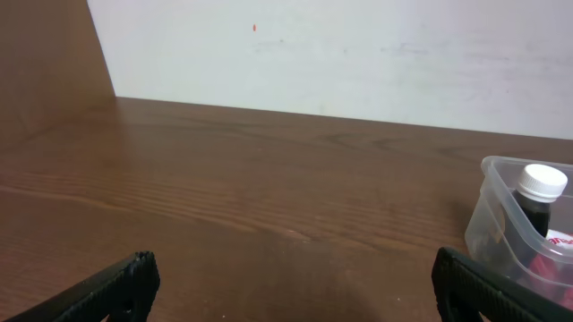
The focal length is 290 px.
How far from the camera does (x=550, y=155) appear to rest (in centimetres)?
50.0

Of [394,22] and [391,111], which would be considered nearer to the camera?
[394,22]

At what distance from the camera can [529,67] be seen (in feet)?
1.640

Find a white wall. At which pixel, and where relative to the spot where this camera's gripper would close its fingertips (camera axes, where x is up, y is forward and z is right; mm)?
(358,54), offset (235, 448, 132)

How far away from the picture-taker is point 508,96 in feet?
1.739

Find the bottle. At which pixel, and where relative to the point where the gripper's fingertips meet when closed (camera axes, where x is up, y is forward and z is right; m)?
(540, 199), offset (0.002, 0.147, 0.212)

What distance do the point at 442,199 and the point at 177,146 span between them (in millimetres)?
422

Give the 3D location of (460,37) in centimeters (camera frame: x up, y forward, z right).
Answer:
(21.4, 49.6, 29.6)

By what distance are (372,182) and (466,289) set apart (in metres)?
0.352

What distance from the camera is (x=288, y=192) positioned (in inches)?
15.67

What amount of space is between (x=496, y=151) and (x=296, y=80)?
0.389m

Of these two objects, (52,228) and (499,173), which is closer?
(499,173)

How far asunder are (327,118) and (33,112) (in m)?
0.549

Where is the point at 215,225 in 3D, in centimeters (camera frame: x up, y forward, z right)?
(-7.6, 34.3, -8.7)

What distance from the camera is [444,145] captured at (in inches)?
20.53

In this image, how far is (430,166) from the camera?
46.0cm

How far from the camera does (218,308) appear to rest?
25.7 cm

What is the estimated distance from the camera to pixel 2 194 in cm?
38.3

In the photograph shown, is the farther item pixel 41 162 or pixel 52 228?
pixel 41 162
